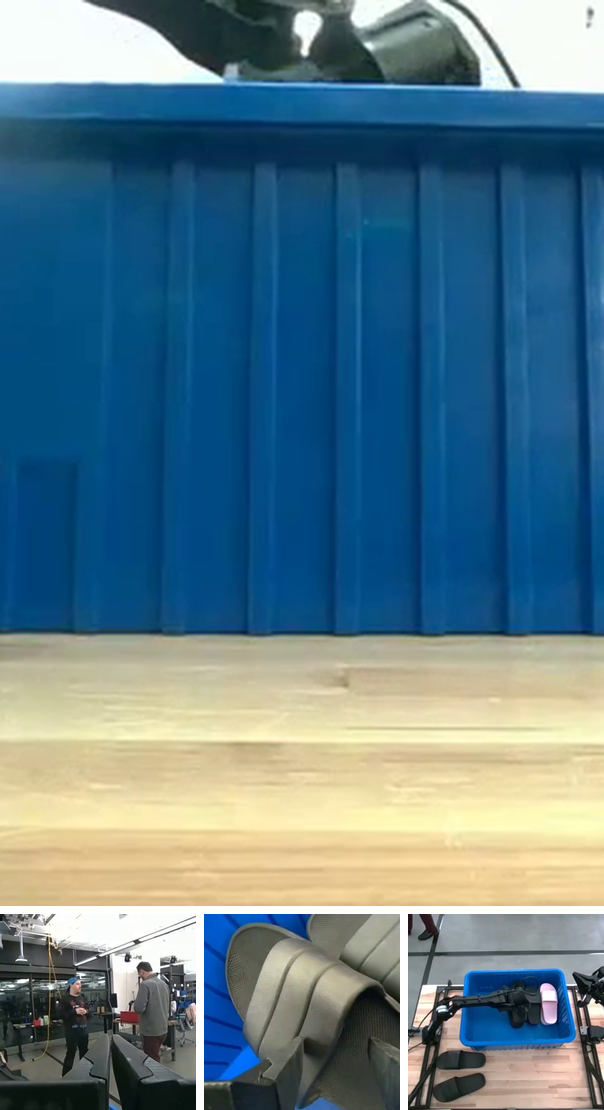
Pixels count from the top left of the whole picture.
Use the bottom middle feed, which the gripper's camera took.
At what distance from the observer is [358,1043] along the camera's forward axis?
4.93 inches

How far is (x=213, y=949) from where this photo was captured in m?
0.166

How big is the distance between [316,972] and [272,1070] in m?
0.064

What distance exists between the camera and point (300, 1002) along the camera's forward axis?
0.111m

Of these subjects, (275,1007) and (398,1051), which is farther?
(275,1007)

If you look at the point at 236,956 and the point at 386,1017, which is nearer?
the point at 386,1017

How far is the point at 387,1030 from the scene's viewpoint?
0.395 ft

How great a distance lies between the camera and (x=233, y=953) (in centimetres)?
16.6

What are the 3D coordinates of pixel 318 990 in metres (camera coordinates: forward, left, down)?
(0.104, -0.010, -0.013)

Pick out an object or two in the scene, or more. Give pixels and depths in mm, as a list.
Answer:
- black slide (308,996): 107 mm

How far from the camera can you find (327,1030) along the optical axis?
4.04 inches

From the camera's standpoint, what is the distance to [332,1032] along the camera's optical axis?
101mm

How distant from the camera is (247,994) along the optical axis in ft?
0.550

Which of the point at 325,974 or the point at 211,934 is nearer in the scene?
the point at 325,974

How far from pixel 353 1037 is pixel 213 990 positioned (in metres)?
0.150

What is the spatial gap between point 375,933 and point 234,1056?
0.838ft

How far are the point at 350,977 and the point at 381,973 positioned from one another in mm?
47

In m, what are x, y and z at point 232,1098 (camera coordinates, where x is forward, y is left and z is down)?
(0.037, 0.014, 0.017)
